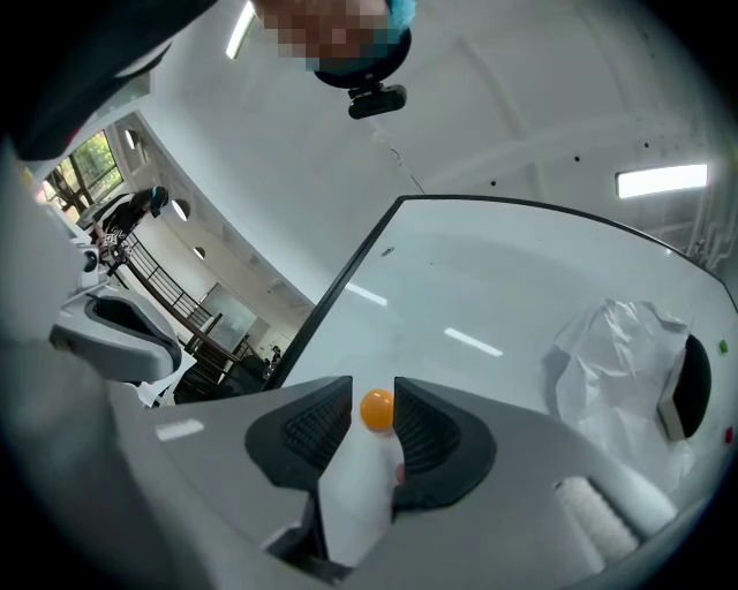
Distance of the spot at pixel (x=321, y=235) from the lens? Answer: It's 121.5 in away.
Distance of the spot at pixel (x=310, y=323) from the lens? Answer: It's 7.8 in away.
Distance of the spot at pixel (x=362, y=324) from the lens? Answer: It's 7.1 in away.
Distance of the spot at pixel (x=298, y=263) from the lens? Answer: It's 114.6 in away.
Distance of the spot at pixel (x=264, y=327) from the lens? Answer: It's 211.9 in away.
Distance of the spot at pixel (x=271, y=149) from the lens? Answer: It's 74.5 in away.
